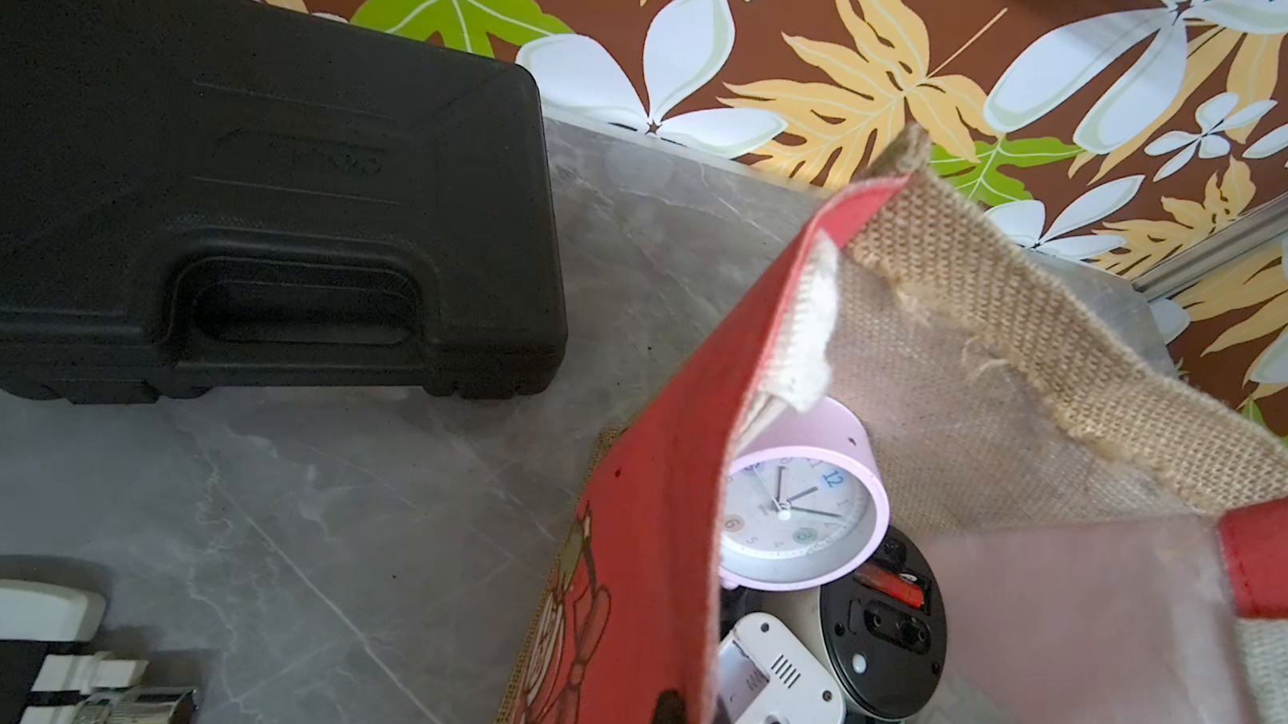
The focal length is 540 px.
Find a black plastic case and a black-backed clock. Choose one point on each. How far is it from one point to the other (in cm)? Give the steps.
Black plastic case: pixel (239, 196), depth ≈ 23.5 cm
Black-backed clock: pixel (886, 627), depth ≈ 24.0 cm
Gap across the image ≈ 33.7 cm
Depth gap = 24.0 - 23.5 = 0.5 cm
Straight-line distance = √(gap across the image² + depth gap²) = √(33.7² + 0.5²) = 33.7 cm
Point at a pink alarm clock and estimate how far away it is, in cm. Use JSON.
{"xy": [803, 514], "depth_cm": 23.2}
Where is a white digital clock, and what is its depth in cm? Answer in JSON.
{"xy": [777, 695], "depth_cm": 21.1}
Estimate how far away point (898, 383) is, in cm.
19.0
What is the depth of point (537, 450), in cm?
31.7
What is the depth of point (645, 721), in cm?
9.2
